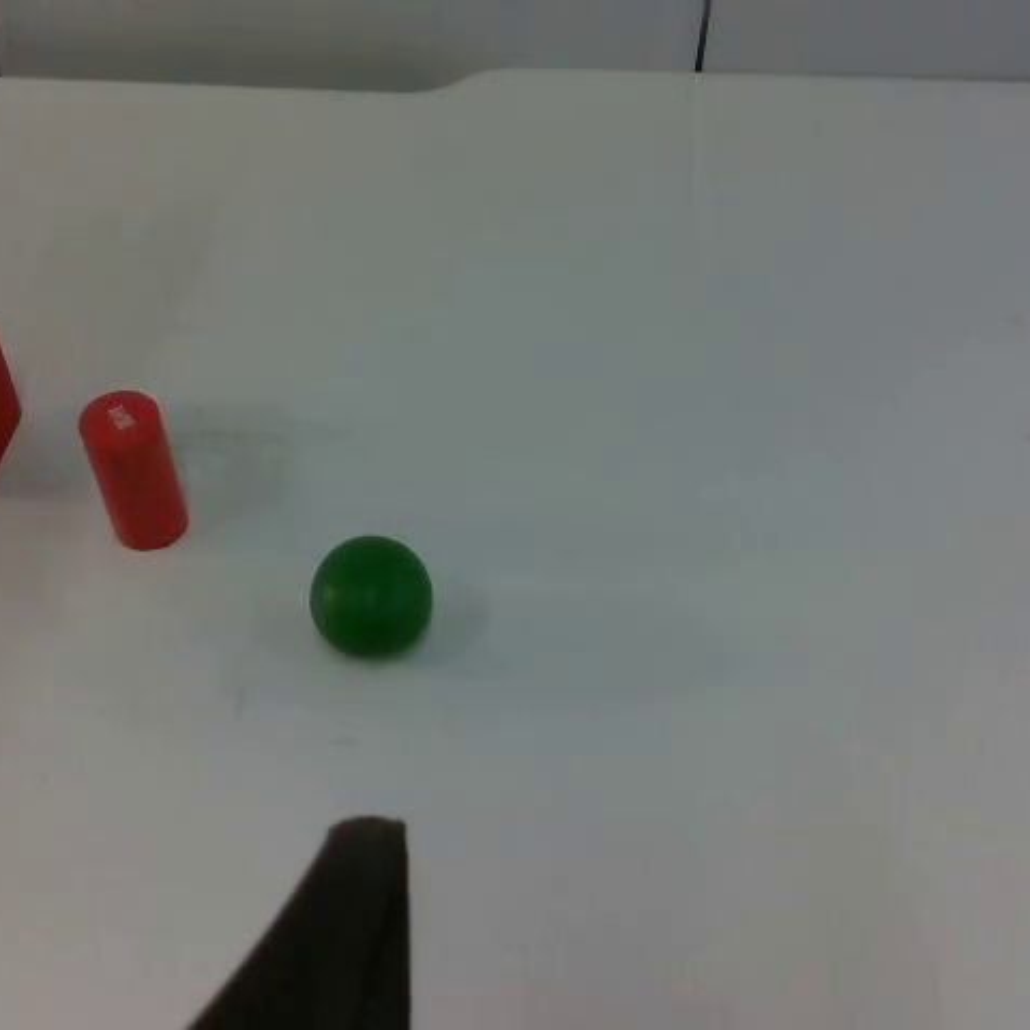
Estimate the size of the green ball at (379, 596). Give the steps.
Physical size ≈ 4.3 cm
Edges: (310, 596), (432, 596)
Size in the image = 432 - 310 = 122 px
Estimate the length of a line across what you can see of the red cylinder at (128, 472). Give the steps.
Physical size ≈ 2.7 cm
Edges: (98, 482), (170, 459)
Size in the image = √((170 - 98)² + (482 - 459)²) = 76 px
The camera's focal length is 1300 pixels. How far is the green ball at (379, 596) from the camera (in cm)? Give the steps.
Depth = focal length × physical size / size in the image = 1300 × 4.3 / 122 = 45.8 cm
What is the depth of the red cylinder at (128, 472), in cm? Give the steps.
Depth = focal length × physical size / size in the image = 1300 × 2.7 / 76 = 46.2 cm
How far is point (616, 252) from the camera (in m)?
0.628
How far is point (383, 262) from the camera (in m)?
0.622
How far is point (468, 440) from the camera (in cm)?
54.4
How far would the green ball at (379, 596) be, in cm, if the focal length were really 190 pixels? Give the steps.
Depth = focal length × physical size / size in the image = 190 × 4.3 / 122 = 6.7 cm
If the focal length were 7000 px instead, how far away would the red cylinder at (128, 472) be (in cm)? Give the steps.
Depth = focal length × physical size / size in the image = 7000 × 2.7 / 76 = 248.7 cm
